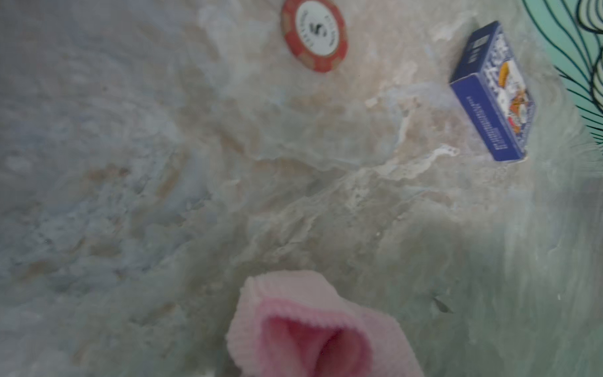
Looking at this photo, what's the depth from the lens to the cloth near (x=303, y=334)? 7.5 cm
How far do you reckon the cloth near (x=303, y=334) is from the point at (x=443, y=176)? 15.4 cm
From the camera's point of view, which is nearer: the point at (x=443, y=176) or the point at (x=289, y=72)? The point at (x=289, y=72)
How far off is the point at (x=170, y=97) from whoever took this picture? 8.9 cm
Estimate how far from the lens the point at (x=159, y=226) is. 8.6 cm
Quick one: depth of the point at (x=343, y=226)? 12.6 cm
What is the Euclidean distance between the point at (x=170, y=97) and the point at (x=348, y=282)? 12.2 cm
